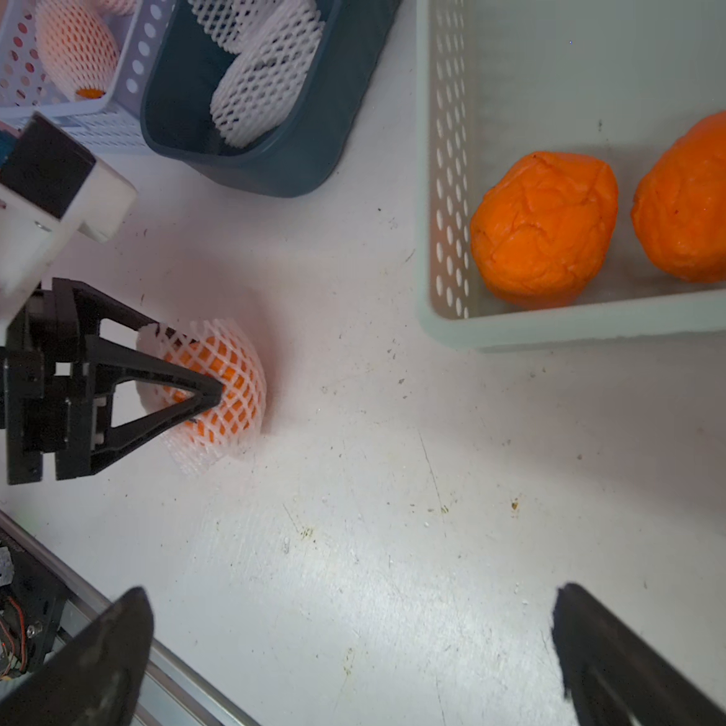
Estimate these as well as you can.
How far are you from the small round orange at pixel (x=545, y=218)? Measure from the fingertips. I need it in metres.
0.165
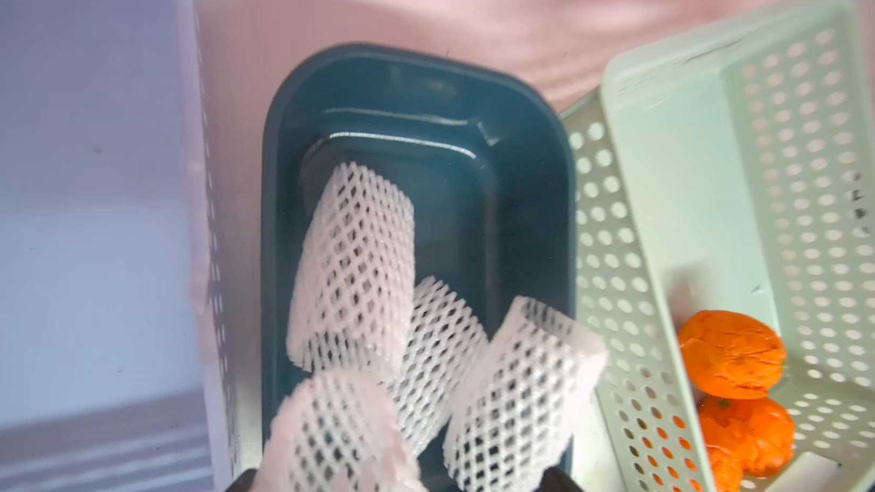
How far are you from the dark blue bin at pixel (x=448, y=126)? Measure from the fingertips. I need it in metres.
0.196
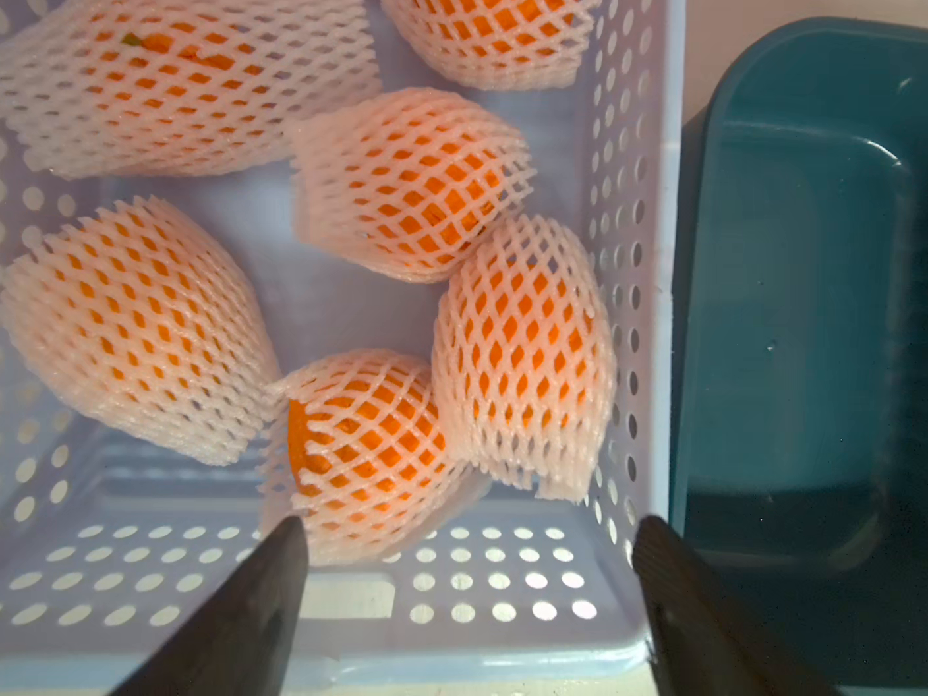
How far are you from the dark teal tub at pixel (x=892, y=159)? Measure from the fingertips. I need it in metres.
0.284
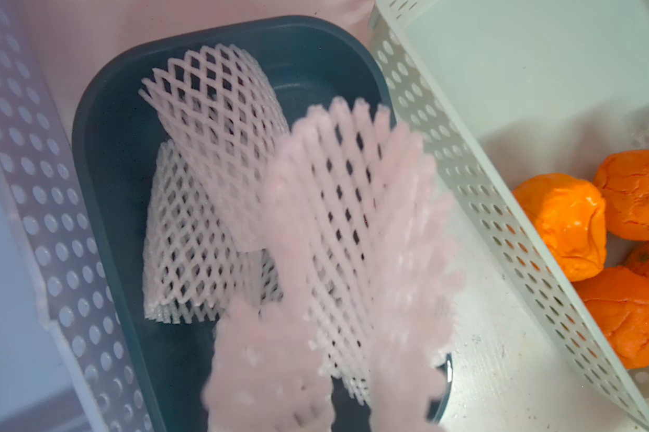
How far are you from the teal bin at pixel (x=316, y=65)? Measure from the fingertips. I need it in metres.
0.190
